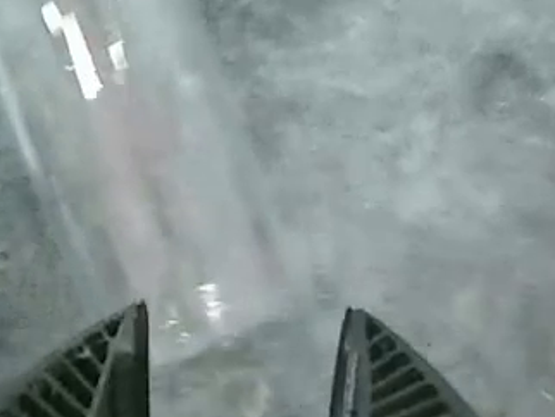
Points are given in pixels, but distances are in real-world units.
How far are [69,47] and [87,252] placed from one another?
0.151ft

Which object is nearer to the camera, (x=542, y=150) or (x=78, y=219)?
(x=78, y=219)

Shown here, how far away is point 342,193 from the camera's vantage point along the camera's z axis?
181 mm

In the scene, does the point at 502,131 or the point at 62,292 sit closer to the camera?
the point at 62,292

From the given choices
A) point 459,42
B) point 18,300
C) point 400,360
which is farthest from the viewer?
point 459,42

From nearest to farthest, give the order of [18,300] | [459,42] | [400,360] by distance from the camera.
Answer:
[400,360]
[18,300]
[459,42]

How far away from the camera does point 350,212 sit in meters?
0.18

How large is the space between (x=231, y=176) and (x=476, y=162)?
0.06 metres

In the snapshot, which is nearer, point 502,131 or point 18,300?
point 18,300

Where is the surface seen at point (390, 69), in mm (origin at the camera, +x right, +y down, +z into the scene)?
(26, -33, 184)

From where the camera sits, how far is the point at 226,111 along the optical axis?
17.7cm

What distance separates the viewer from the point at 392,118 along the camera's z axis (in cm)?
18.4

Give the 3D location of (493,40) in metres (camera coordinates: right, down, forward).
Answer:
(0.051, -0.040, 0.189)

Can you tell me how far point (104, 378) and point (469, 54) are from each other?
12.0 centimetres

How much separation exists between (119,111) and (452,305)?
89mm

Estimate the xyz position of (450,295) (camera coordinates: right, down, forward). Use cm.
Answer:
(4.0, 2.0, 18.5)

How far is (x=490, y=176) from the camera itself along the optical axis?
0.19 meters

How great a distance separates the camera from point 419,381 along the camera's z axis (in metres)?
0.12

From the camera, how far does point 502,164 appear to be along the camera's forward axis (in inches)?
7.41

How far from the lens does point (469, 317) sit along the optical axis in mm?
185

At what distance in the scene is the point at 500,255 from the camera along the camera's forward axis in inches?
7.38

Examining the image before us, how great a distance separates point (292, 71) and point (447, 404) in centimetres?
9.4

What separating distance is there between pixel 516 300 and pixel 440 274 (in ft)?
0.06
